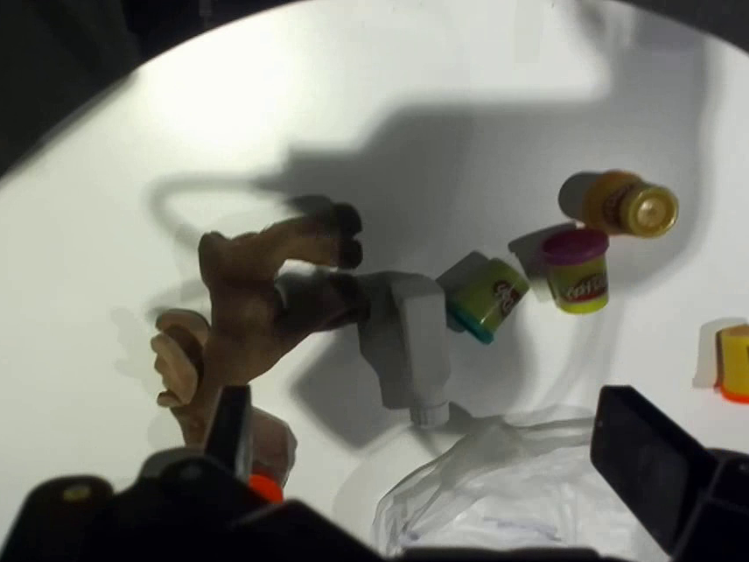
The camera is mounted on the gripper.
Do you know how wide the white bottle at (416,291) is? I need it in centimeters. 3 centimeters
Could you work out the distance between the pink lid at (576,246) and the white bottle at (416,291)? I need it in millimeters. 120 millimeters
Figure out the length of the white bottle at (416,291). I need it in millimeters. 123 millimeters
